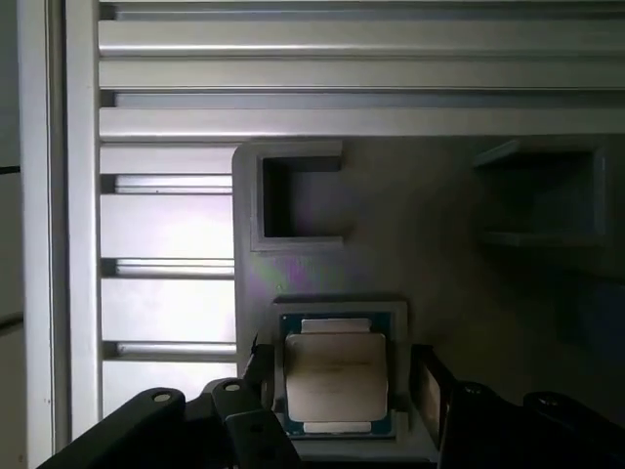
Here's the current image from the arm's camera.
Query: Give me the range from the camera to the cpu at (334, 376). Measure in meters. A rough figure will do. Answer in JSON.
Result: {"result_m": 0.16}
Query: Give me the range from the camera to point (7, 126). Measure in meters. A rough figure will do. Answer in JSON.
Result: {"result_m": 0.18}
Query: Give me the range from the camera to point (391, 346). Measure in meters. A rough figure will do. Answer in JSON.
Result: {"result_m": 0.17}
